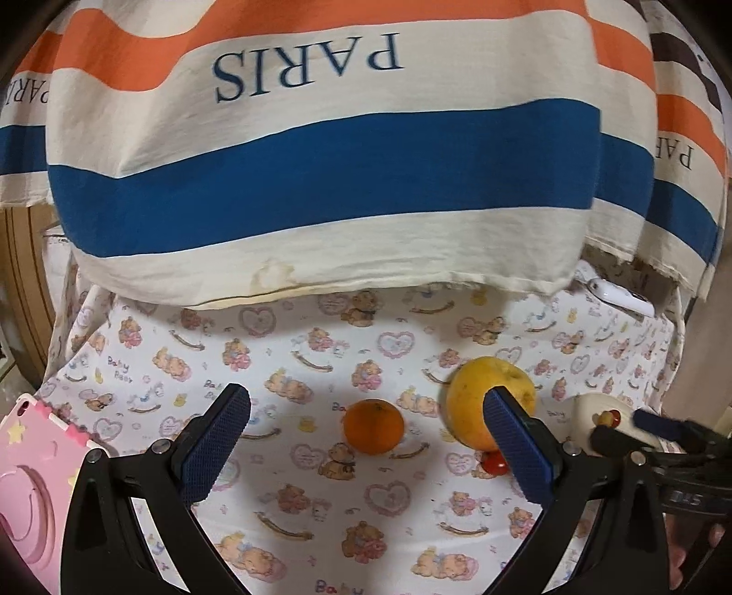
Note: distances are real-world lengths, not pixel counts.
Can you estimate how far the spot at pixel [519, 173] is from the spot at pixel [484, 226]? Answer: The direct distance between the spot at pixel [484, 226] and the spot at pixel [519, 173] works out to 3.9 cm.
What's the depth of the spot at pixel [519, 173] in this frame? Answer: The camera sees the spot at pixel [519, 173] at a depth of 12.5 cm.
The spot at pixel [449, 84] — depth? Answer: The spot at pixel [449, 84] has a depth from the camera of 12.7 cm.
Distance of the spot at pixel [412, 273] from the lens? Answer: The distance between the lens and the spot at pixel [412, 273] is 17.2 cm.
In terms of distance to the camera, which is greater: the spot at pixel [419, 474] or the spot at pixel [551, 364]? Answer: Comparing the spot at pixel [551, 364] and the spot at pixel [419, 474], the more distant object is the spot at pixel [551, 364].
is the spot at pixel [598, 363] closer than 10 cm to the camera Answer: No
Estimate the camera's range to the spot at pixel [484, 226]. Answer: The z-distance from the camera to the spot at pixel [484, 226] is 14.8 cm.
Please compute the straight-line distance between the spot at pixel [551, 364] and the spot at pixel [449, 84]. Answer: The straight-line distance between the spot at pixel [551, 364] and the spot at pixel [449, 84] is 32.1 cm.
